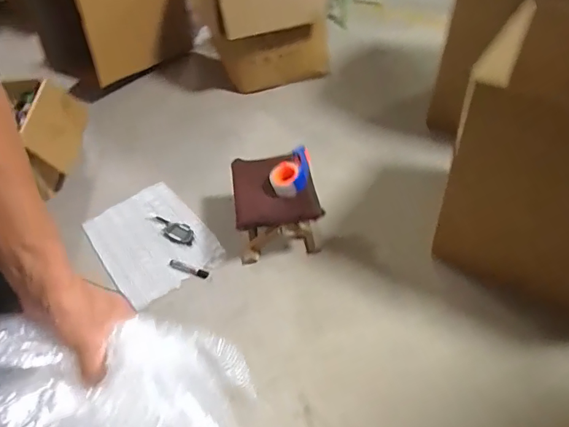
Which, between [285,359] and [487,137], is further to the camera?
[285,359]

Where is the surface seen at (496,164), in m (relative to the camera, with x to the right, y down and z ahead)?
(0.431, -0.101, 0.911)

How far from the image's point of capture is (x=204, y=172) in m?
2.13

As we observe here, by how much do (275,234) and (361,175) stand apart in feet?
1.58

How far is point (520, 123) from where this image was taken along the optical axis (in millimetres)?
878

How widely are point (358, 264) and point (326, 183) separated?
437 mm

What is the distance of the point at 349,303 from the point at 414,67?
1223mm

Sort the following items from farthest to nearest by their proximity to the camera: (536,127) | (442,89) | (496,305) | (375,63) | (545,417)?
(375,63)
(442,89)
(496,305)
(545,417)
(536,127)

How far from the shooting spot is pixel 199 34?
2460mm

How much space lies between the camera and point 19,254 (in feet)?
1.39

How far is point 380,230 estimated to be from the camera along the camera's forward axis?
1.58 m

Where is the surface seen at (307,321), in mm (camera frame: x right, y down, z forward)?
(68, 326, 1351)

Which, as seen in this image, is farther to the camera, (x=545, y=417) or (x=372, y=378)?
(x=372, y=378)

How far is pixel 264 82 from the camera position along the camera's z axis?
210.3 centimetres

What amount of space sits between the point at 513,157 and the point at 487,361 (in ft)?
1.92

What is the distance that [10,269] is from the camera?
42.8 cm

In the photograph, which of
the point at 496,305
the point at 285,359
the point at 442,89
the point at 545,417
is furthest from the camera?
the point at 442,89

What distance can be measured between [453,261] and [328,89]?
121.2cm

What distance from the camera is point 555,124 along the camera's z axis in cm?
83.6

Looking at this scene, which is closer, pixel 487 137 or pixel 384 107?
pixel 487 137

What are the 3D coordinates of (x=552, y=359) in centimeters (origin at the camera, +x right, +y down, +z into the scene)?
(66.7, 36.3, 111.7)

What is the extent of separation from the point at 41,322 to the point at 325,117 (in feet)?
5.98

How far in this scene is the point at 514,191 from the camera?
0.92m
